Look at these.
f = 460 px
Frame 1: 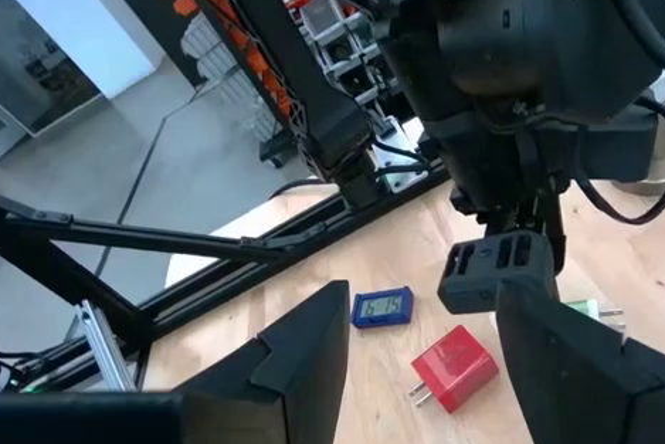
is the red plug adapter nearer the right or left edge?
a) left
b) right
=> b) right
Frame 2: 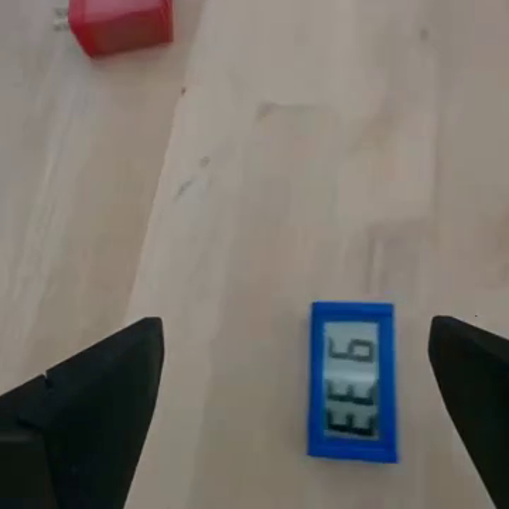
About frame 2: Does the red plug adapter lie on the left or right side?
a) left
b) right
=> a) left
